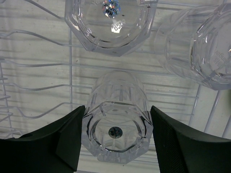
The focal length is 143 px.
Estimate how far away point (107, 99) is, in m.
0.126
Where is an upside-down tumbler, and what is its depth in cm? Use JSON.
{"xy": [116, 133], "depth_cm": 12.6}
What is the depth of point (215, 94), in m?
0.224
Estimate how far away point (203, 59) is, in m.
0.105
